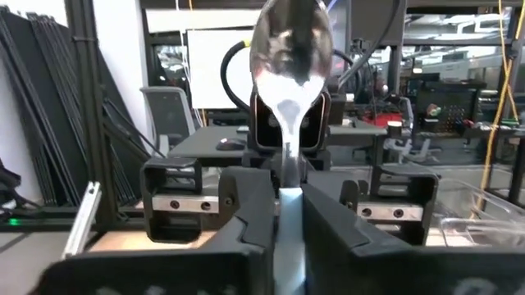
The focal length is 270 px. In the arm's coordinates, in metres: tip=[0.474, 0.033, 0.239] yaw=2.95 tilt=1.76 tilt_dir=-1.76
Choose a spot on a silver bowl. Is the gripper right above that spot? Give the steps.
Silver bowl: at (292, 41)
Where the gripper would land: (293, 191)
Error right in the image ≈ -0.002 m
Error up in the image ≈ 0.005 m
Image right, in the arm's axes = (cos(yaw), sin(yaw)) = (cos(2.95), sin(2.95)) = (-0.982, 0.190)
Image up, in the arm's axes = (-sin(yaw), cos(yaw)) = (-0.190, -0.982)
Move = error right · image right + error up · image up = -0.002 · (-0.982, 0.190) + 0.005 · (-0.190, -0.982) = (0.001, -0.005) m
New position = tip + move = (0.474, 0.033) + (0.001, -0.005) = (0.475, 0.028) m
Distance to move = √(0.001² + (-0.005)²) = 0.005 m
Lined up (within 0.02 m)? 0.005 < 0.02, so yes
